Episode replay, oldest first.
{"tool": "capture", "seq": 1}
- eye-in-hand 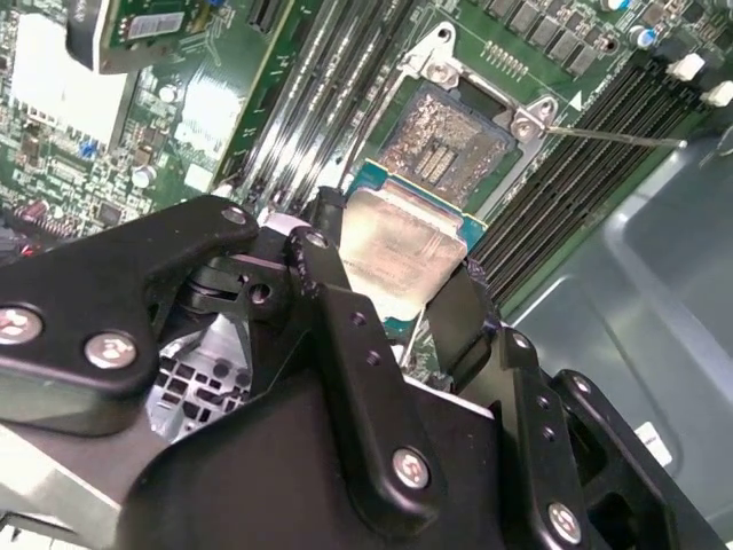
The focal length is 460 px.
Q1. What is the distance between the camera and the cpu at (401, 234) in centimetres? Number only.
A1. 14.2

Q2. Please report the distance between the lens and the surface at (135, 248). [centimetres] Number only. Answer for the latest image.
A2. 7.8

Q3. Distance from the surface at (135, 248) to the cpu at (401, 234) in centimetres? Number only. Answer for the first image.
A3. 8.2

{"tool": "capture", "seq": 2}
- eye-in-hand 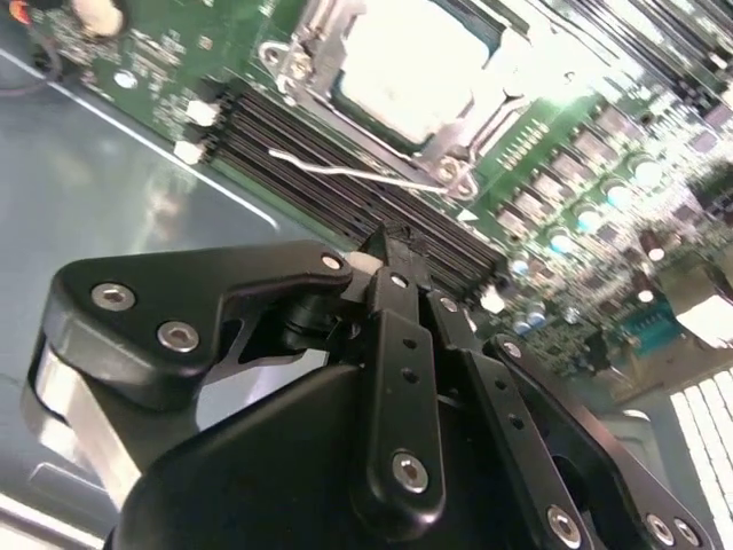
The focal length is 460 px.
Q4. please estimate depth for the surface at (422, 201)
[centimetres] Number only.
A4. 19.9

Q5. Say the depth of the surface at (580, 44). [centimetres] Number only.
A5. 14.9

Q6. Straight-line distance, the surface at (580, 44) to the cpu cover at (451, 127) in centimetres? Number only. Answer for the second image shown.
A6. 4.9

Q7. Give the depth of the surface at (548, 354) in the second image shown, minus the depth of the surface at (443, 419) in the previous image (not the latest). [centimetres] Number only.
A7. 15.6

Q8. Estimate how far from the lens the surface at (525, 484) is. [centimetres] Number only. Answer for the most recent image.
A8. 6.9

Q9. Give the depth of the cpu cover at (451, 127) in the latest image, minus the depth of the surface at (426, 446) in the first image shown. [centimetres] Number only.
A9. 10.4

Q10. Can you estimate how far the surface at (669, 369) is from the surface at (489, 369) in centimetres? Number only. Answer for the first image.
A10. 9.8

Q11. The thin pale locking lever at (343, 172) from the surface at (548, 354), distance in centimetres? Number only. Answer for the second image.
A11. 14.4

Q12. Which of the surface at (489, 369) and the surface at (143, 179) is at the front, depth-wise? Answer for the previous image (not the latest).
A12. surface at (489, 369)

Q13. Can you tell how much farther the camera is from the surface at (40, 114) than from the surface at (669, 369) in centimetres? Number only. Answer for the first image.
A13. 4.5

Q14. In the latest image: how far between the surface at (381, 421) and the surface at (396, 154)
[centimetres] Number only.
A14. 13.6

